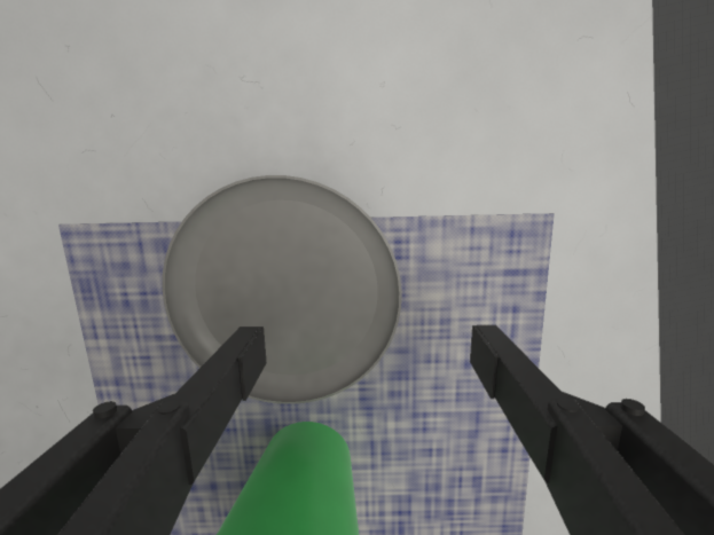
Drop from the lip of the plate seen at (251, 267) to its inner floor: 1.1 centimetres
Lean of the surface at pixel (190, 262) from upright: 67°
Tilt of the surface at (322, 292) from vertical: 90°
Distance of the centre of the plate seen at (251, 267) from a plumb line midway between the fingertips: 4.9 centimetres
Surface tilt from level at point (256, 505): 82°
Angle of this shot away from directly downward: 13°
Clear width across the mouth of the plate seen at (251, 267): 13.5 centimetres
